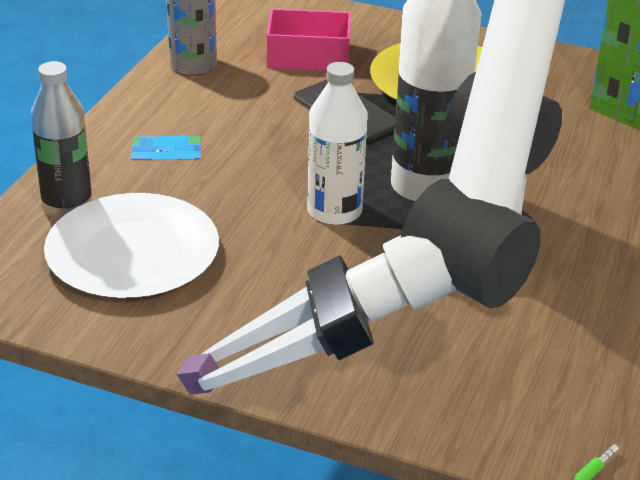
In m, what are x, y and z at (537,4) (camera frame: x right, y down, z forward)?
(0.202, -0.218, 1.211)

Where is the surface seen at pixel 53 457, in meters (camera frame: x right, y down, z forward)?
(-0.428, 0.349, 2.095)

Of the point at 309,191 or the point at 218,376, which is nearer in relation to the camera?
the point at 218,376

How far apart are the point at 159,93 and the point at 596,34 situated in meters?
1.817

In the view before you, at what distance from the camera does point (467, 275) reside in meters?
1.110

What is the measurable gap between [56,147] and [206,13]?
37.5 cm

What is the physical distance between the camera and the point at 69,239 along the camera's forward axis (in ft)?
4.855

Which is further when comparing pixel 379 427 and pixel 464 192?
pixel 379 427

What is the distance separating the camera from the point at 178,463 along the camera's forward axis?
2.092m

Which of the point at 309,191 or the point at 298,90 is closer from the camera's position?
the point at 309,191

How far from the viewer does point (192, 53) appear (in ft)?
5.835

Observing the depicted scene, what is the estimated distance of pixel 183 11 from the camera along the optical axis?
1.741m

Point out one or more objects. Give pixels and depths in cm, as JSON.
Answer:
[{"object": "plug", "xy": [595, 465], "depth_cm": 122.0}, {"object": "bottle", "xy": [337, 149], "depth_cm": 147.0}]

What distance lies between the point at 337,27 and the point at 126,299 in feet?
2.071

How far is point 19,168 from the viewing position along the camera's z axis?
9.026 feet

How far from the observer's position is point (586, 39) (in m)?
3.277

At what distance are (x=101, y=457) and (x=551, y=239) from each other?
0.916 meters

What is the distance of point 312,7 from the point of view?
1.977 metres
